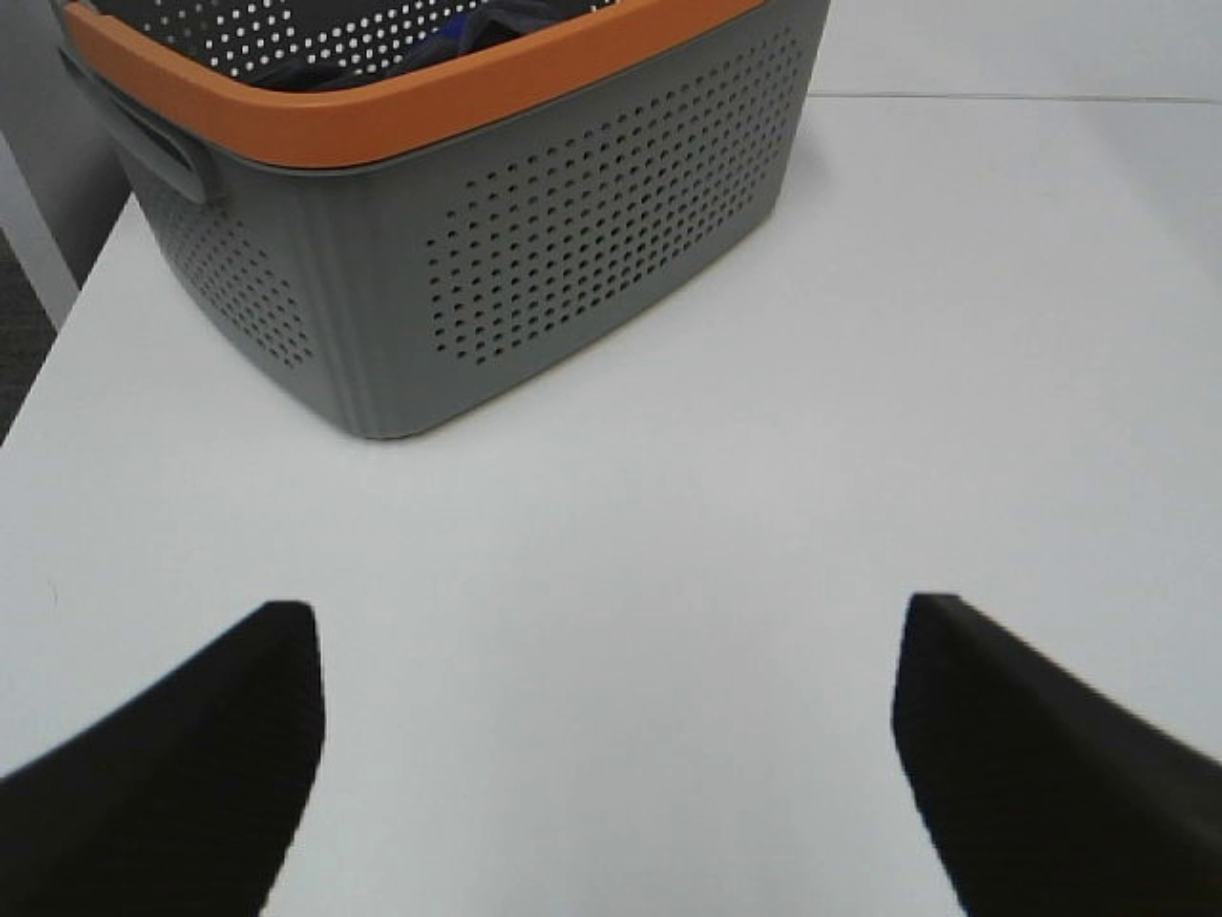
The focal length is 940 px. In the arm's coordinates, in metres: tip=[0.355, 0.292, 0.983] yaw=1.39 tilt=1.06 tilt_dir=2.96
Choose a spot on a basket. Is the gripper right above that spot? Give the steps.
Basket: at (573, 230)
Spot straight below the gripper: below the picture
Offset right in the picture: about -0.012 m
Offset up in the picture: about 0.296 m
Picture right, in the arm's axes = (cos(yaw), sin(yaw)) = (cos(1.39), sin(1.39)) = (0.180, 0.984)
Picture up, in the arm's axes = (-sin(yaw), cos(yaw)) = (-0.984, 0.180)
Move = offset right * picture right + offset up * picture up = -0.012 * (0.180, 0.984) + 0.296 * (-0.984, 0.180) = (-0.293, 0.041) m
Goal = tip + move = (0.355, 0.292) + (-0.293, 0.041) = (0.062, 0.333) m
Distance to move = sqrt((-0.293)^2 + 0.041^2) = 0.296 m
Lined up (within 0.02 m)? 0.296 >= 0.02, so no
